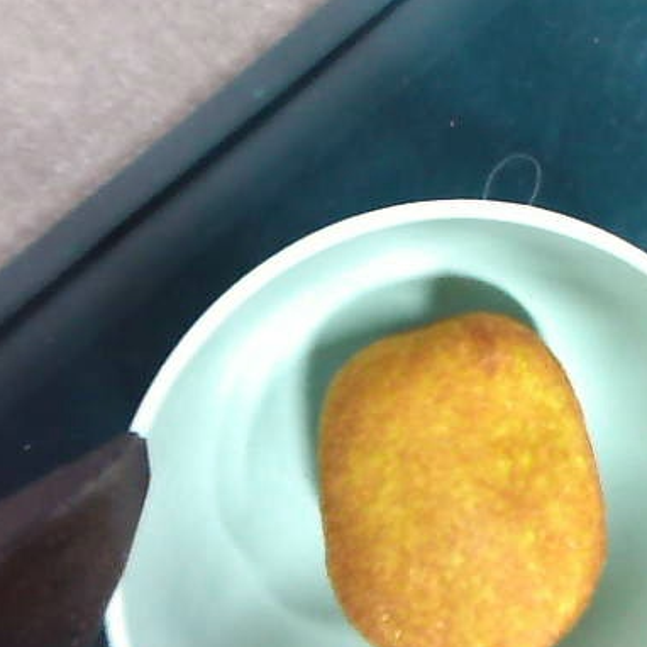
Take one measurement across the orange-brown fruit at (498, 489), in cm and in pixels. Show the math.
True span ≈ 5.7 cm
Edge pixels: (320, 510), (598, 478)
Apparent span = √((598 - 320)² + (510 - 478)²) = 280 px
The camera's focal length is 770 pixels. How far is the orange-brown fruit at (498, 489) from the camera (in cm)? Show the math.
Distance = focal length · true span / apparent span = 770 · 5.7 / 280 = 15.7 cm
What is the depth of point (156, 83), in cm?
19.5
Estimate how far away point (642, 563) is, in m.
0.170
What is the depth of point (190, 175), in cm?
19.2
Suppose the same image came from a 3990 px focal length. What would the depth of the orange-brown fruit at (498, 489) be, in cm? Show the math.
Distance = focal length · true span / apparent span = 3990 · 5.7 / 280 = 81.2 cm
